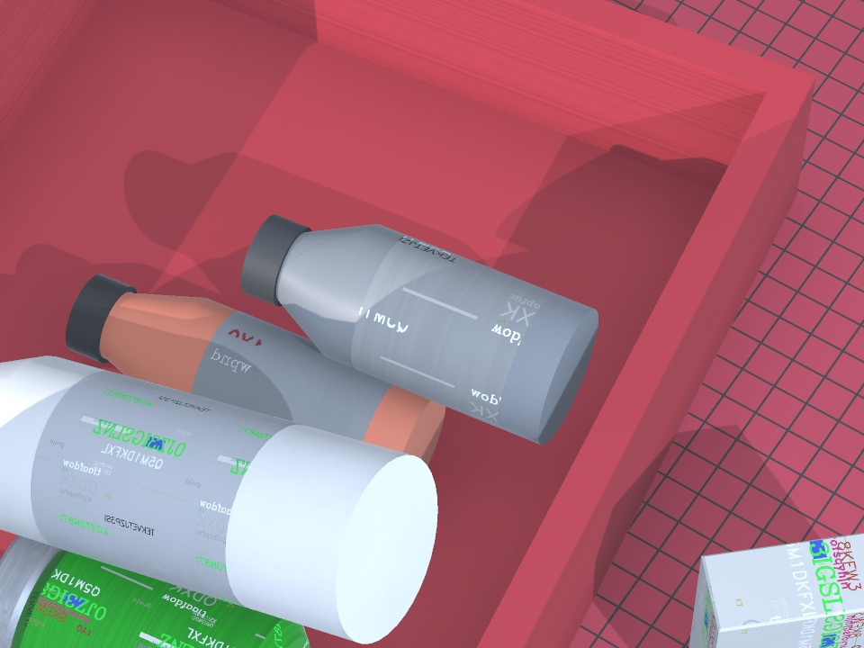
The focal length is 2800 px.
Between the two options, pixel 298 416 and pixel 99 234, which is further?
pixel 99 234

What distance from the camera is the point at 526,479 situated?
1.009 metres

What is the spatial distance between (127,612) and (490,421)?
0.468 feet

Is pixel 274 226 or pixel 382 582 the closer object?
pixel 382 582

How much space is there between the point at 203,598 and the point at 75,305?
144 mm

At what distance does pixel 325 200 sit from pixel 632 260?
12.0 cm

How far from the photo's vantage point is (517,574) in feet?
2.977

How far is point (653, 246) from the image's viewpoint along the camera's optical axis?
3.482 ft

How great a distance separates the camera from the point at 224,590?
2.846 feet

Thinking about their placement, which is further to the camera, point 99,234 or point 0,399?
point 99,234

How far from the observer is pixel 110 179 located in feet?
3.552

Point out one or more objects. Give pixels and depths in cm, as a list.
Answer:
- bottle (245,365): 98.7 cm

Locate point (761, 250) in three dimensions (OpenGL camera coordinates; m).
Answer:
(0.123, 0.027, -1.047)

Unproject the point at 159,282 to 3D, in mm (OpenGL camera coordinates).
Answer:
(-103, 16, -1057)

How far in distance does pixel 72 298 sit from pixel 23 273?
0.022m

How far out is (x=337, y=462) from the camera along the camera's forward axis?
851mm

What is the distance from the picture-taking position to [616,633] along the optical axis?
97.8 centimetres

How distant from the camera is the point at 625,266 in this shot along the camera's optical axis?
1.057m
